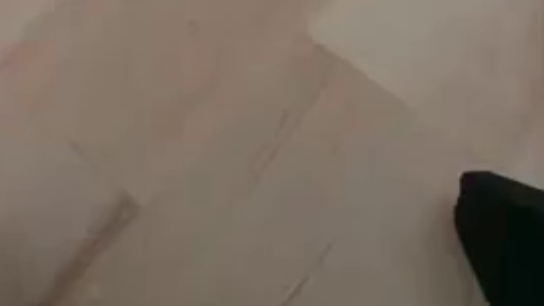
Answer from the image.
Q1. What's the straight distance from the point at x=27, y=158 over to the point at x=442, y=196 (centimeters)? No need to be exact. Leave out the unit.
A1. 8

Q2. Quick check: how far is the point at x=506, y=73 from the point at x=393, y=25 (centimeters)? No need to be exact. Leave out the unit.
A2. 2

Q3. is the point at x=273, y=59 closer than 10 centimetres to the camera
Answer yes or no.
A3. No

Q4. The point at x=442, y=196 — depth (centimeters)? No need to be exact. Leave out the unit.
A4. 12

